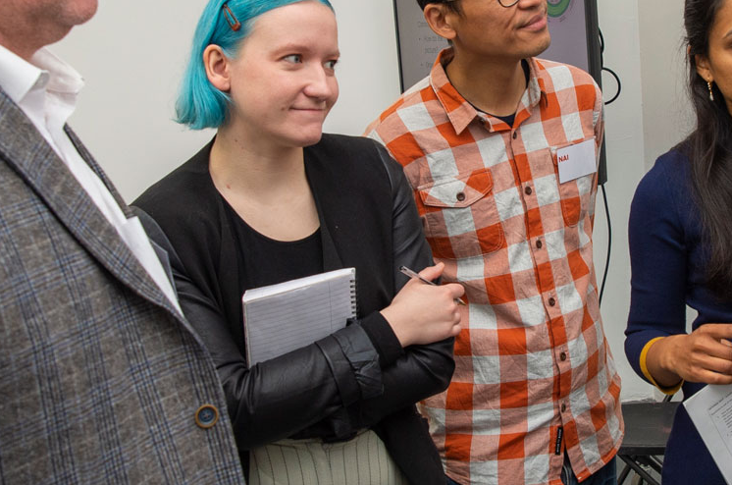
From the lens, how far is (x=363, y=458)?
159 centimetres

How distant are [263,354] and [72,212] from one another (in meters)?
0.57

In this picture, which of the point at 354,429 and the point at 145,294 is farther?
the point at 354,429

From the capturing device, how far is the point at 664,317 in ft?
5.56

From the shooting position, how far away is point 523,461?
1.83 m

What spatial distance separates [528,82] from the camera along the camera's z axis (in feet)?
6.32

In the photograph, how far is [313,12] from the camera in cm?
158

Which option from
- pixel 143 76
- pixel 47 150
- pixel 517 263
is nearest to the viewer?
pixel 47 150

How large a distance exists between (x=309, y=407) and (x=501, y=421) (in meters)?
0.50

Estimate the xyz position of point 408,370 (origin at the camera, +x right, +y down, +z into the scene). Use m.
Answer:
(0.07, 0.19, 1.53)

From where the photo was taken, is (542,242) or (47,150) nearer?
(47,150)

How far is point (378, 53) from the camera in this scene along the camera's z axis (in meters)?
3.86

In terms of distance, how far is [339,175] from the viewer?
1.65 m

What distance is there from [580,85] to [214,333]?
3.09ft

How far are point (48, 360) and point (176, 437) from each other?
0.17 meters

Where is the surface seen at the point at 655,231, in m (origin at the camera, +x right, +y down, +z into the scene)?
(0.50, -0.02, 1.66)

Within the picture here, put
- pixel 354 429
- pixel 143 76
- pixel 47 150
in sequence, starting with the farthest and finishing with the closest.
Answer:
pixel 143 76, pixel 354 429, pixel 47 150

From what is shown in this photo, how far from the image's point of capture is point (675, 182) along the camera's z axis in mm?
1662

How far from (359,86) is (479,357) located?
2.20m

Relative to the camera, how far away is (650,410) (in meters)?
3.27

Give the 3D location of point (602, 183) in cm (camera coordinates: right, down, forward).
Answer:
(89, -22, 361)

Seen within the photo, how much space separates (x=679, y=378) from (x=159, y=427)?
0.92 m
